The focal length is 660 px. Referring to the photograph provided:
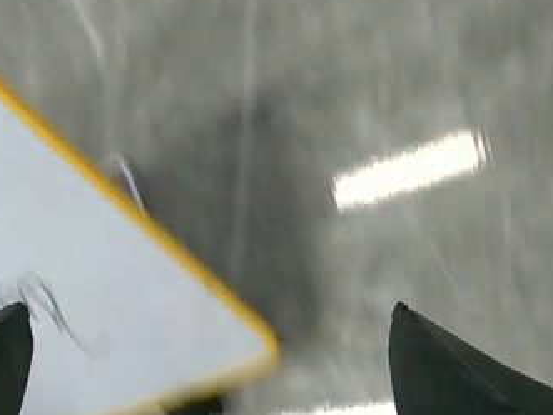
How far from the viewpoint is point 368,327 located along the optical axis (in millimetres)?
331

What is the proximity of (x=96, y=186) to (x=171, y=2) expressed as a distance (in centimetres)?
15.9

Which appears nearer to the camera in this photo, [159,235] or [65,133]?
[159,235]

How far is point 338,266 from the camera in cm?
33.9

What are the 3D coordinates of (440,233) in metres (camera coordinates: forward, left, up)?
(0.310, -0.075, -0.012)

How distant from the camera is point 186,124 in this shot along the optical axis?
1.273ft

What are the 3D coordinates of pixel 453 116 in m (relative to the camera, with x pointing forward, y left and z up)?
(0.305, -0.080, 0.041)

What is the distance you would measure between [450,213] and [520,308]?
5.2cm

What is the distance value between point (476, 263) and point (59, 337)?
0.222 metres

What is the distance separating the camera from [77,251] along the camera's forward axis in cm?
30.5

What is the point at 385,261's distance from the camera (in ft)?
1.067

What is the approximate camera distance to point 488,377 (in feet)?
0.333

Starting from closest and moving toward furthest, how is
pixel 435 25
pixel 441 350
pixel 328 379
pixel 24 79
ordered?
pixel 441 350 → pixel 435 25 → pixel 328 379 → pixel 24 79

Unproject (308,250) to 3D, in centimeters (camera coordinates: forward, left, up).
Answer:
(34.8, -1.6, -2.3)

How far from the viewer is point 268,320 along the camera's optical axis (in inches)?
14.26

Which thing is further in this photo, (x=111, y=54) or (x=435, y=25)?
(x=111, y=54)

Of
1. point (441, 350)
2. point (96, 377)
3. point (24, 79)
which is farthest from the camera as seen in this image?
point (24, 79)

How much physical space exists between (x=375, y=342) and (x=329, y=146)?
10.1cm

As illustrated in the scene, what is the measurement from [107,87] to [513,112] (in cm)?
24.9

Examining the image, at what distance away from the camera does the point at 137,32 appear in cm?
40.4

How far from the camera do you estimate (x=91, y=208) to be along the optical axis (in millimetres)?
285

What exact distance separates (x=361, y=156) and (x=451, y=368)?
0.756 ft

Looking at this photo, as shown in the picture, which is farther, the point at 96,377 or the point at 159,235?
the point at 96,377
